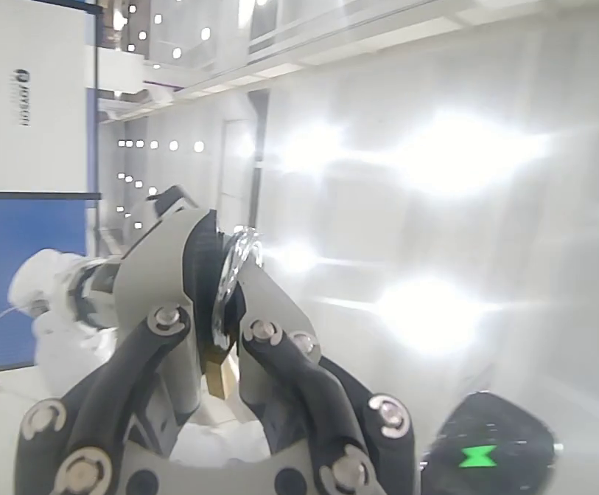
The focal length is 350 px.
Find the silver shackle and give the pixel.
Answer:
(236,262)

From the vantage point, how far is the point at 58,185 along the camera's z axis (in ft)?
8.021

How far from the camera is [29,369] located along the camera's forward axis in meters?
2.770

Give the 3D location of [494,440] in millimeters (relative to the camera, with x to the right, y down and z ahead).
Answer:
(319, 317, 631)

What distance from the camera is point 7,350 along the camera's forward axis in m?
2.511

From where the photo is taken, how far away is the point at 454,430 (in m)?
0.652

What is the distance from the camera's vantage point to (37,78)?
2174 millimetres

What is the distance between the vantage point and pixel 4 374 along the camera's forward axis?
266.6 centimetres

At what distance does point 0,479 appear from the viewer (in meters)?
3.029

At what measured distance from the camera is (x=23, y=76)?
211.5cm
